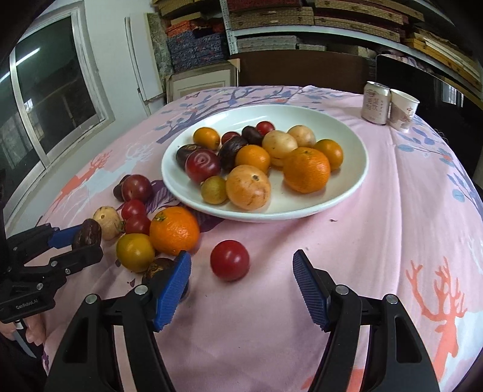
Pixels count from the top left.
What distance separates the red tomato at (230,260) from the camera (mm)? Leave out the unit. 127
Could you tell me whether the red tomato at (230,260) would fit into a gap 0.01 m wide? No
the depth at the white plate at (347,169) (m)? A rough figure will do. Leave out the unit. 0.18
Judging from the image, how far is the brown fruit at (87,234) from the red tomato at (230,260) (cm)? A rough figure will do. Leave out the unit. 13
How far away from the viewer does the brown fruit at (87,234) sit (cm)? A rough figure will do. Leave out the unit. 13
